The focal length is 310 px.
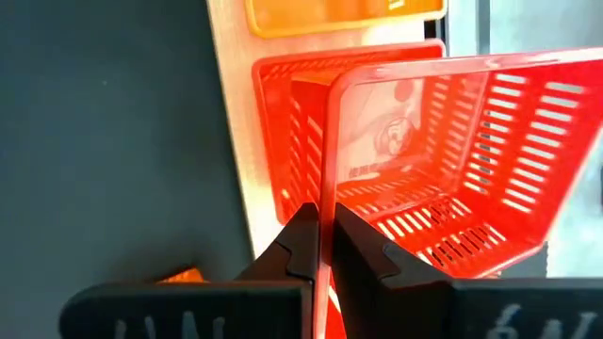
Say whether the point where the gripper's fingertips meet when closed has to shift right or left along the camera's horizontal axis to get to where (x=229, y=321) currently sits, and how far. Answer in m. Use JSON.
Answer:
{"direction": "left", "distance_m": 0.019}

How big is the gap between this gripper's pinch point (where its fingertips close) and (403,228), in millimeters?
100

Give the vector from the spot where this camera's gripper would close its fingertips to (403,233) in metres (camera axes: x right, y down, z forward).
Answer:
(0.053, 0.021, 0.080)

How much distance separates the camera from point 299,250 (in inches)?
2.78

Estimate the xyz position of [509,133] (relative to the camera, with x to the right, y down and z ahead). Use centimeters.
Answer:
(13.2, -2.2, 19.2)

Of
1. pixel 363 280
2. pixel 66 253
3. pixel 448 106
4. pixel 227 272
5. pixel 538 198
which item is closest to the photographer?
pixel 363 280

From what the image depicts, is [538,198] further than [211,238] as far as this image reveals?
No

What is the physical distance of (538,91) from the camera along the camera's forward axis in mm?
176

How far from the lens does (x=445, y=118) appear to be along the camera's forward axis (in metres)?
0.21

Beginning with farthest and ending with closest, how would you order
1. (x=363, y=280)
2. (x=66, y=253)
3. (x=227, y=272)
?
(x=227, y=272) > (x=66, y=253) > (x=363, y=280)

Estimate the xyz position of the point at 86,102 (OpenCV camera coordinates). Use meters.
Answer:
(-0.170, -0.053, 0.242)

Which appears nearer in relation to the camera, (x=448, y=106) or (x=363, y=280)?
(x=363, y=280)

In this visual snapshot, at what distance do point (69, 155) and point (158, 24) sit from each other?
0.420 ft

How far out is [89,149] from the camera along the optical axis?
9.75 inches

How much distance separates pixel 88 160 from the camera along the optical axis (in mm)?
249

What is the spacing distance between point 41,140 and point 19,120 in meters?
0.02

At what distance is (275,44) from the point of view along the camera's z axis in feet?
0.80

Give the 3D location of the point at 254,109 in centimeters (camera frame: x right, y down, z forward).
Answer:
(-3.7, -4.7, 24.8)

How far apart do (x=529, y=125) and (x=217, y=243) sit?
265mm

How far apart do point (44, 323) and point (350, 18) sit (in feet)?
1.21

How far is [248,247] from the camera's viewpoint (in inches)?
12.16

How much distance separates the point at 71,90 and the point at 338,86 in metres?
0.25

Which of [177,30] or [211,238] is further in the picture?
[211,238]

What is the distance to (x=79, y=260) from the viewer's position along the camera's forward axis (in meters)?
0.26

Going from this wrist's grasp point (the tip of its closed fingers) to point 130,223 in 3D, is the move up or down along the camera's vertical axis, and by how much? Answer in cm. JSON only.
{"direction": "down", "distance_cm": 3.0}

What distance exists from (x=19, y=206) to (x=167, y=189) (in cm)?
10.7

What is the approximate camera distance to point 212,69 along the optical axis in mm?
270
